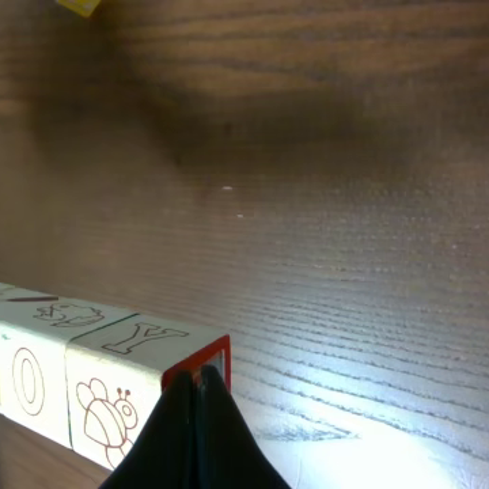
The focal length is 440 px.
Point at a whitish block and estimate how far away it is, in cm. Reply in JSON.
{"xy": [124, 359], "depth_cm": 10.0}
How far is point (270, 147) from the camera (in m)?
0.237
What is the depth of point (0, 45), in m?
0.351
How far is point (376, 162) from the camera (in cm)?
20.9
